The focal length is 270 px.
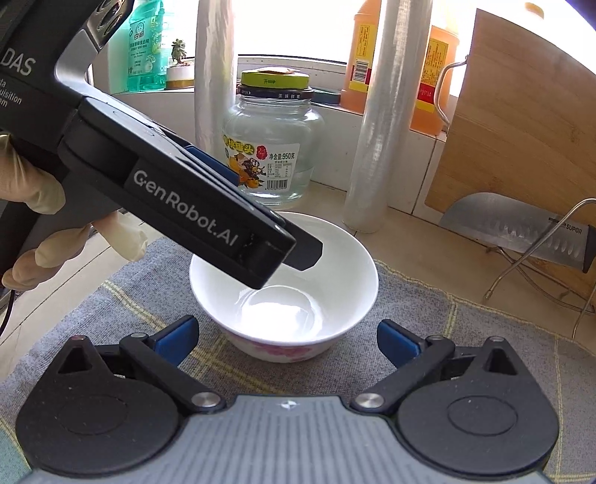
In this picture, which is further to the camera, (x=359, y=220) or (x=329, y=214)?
(x=329, y=214)

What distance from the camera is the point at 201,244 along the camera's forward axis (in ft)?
0.236

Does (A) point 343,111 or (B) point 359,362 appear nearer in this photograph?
(B) point 359,362

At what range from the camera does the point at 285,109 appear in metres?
0.246

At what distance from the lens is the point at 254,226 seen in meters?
0.073

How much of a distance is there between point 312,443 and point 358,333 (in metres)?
0.153

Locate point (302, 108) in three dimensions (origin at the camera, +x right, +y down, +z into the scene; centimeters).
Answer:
(1.5, -14.9, 25.4)

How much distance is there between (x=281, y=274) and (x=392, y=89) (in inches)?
7.35

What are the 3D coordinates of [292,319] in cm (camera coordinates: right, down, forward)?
(0.3, 4.4, 18.6)

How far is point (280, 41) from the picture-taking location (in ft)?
1.319

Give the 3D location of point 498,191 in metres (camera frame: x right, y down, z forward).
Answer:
(0.198, -0.060, 0.199)

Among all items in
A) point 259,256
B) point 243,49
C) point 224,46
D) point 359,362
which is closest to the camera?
point 259,256

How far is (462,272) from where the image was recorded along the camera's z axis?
0.826 ft

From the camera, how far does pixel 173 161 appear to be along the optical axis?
6.3 centimetres

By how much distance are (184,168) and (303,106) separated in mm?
231

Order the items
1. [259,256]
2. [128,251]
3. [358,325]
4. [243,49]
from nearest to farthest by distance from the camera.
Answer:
[259,256] < [128,251] < [358,325] < [243,49]

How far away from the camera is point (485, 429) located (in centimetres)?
3.6

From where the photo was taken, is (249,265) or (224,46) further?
(224,46)

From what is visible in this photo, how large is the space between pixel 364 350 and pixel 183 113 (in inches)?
17.81

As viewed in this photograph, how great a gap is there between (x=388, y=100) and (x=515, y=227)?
16.7cm

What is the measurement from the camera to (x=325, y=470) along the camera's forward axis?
35mm

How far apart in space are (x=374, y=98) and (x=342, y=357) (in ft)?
0.709

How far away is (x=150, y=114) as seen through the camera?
17.45 inches
